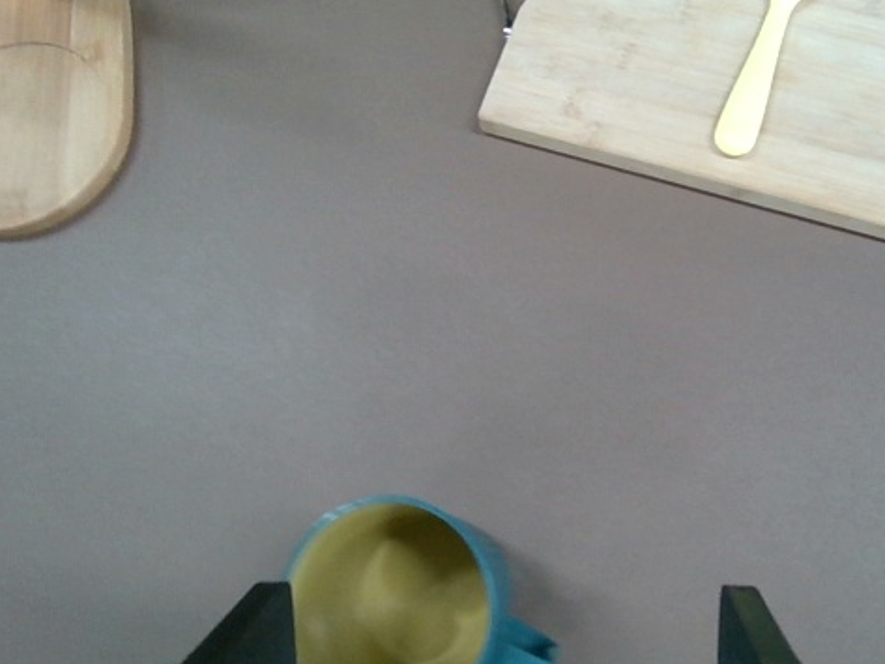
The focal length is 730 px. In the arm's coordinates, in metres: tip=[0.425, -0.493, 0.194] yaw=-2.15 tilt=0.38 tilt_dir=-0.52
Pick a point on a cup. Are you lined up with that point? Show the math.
Cup: pixel (403, 618)
Going straight down, the gripper lands at: (545, 597)
Error right in the image ≈ -0.070 m
Error up in the image ≈ -0.009 m
Image right, in the arm's axes = (cos(yaw), sin(yaw)) = (cos(-2.15), sin(-2.15)) = (-0.547, -0.837)
Image up, in the arm's axes = (-sin(yaw), cos(yaw)) = (0.837, -0.547)
Move = error right × image right + error up × image up = -0.070 × (-0.547, -0.837) + (-0.009) × (0.837, -0.547) = (0.031, 0.064) m
New position = tip + move = (0.425, -0.493) + (0.031, 0.064) = (0.456, -0.429) m
Distance to move = √(0.031² + 0.064²) = 0.071 m
Lined up (within 0.02 m)? 0.071 ≥ 0.02, so no
